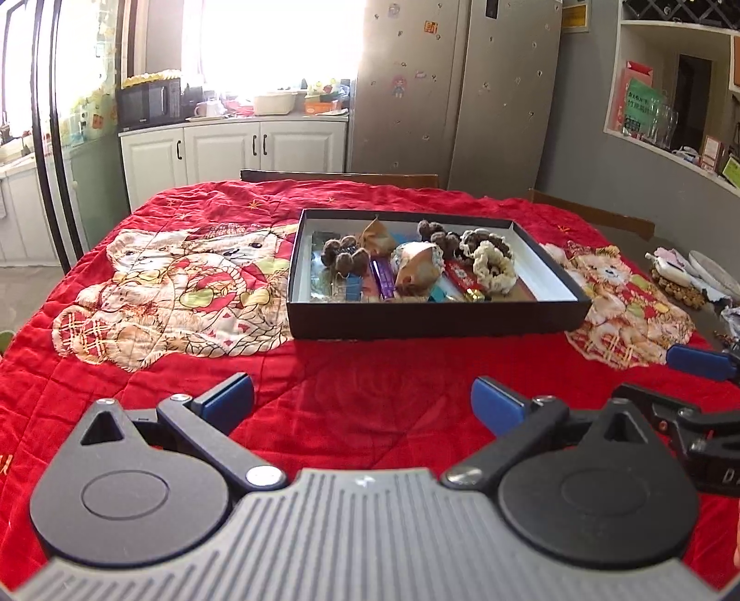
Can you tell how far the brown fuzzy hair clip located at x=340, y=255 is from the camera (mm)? 356 millimeters.
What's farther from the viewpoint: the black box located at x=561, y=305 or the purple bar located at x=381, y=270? The purple bar.
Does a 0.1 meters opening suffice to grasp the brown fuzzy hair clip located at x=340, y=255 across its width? Yes.
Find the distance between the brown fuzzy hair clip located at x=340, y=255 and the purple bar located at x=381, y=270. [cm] 5.2 centimeters.
